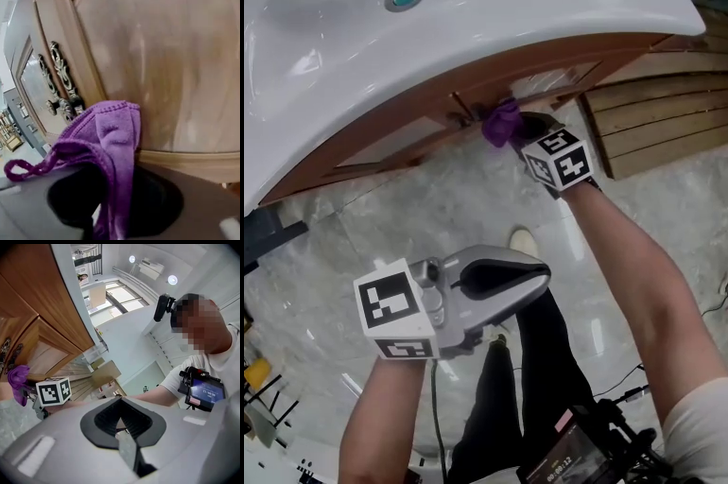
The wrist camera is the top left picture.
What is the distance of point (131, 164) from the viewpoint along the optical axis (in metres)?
0.079

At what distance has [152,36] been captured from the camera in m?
0.055

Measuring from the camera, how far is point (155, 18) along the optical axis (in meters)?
0.046

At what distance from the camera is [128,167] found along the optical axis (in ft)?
0.259

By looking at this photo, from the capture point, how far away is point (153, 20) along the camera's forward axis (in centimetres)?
4.7

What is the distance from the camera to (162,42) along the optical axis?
0.054 meters

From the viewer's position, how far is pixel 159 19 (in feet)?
0.148
